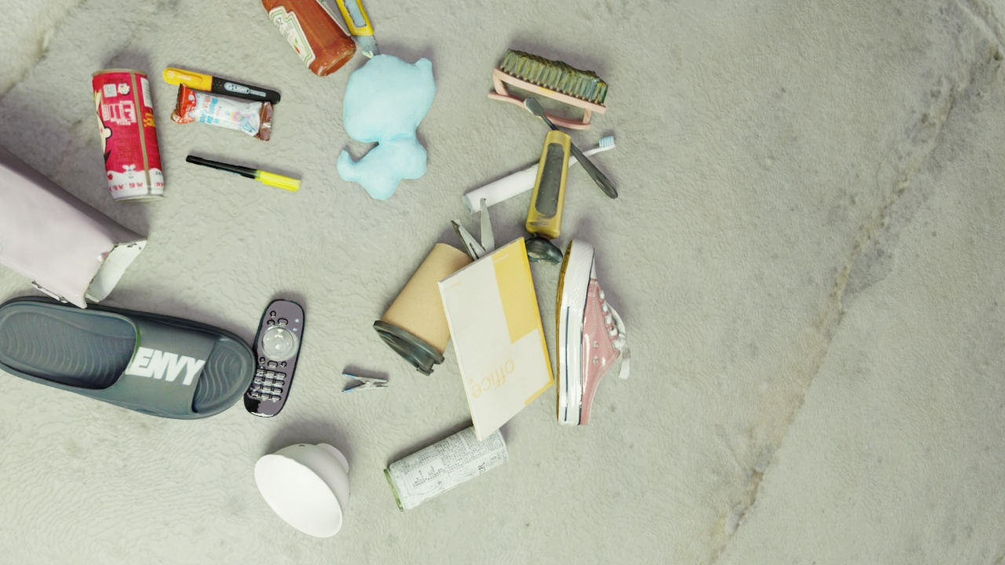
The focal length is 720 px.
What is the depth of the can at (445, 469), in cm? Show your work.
Opposite edges: (392, 490), (503, 436)
True span across the line of sight: about 15.0 cm
Span in pixels = sqrt((503 - 392)^2 + (490 - 436)^2) = 123 px
Depth = focal length * true span / span in pixels = 720 * 15.0 / 123 = 87.8 cm
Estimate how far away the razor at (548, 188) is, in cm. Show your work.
Opposite edges: (554, 129), (544, 262)
True span across the line of sight: about 16.5 cm
Span in pixels = sqrt((554 - 544)^2 + (262 - 129)^2) = 133 px
Depth = focal length * true span / span in pixels = 720 * 16.5 / 133 = 89.3 cm
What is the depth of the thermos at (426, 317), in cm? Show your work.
Opposite edges: (470, 257), (396, 353)
True span across the line of sight: about 14.3 cm
Span in pixels = sqrt((470 - 396)^2 + (353 - 257)^2) = 121 px
Depth = focal length * true span / span in pixels = 720 * 14.3 / 121 = 85.1 cm
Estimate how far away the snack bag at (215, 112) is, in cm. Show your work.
Opposite edges: (175, 103), (272, 123)
True span across the line of sight: about 10.9 cm
Span in pixels = sqrt((272 - 175)^2 + (123 - 103)^2) = 99 px
Depth = focal length * true span / span in pixels = 720 * 10.9 / 99 = 79.3 cm
